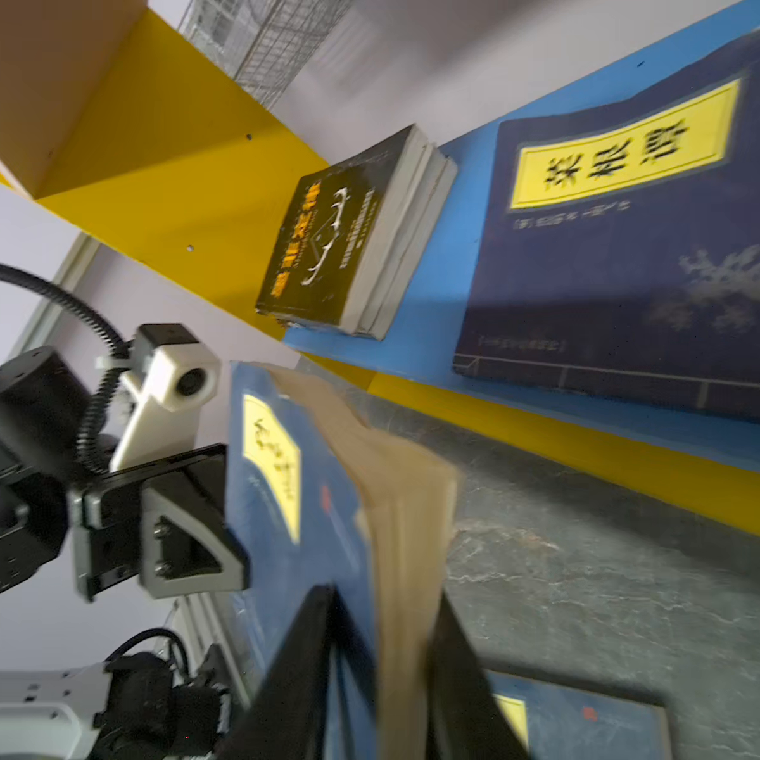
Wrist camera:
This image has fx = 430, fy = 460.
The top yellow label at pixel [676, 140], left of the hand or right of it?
I'd say right.
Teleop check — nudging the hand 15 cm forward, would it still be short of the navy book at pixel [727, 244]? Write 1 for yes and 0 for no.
0
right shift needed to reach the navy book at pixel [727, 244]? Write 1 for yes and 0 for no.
1
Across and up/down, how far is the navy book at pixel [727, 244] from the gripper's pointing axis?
The gripper should go 0.121 m to the right and 0.057 m up.
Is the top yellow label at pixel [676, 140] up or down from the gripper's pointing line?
Go up.
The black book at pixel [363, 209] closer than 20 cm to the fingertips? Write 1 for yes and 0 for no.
0
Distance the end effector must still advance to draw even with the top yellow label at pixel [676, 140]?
0.125 m along the approach axis.
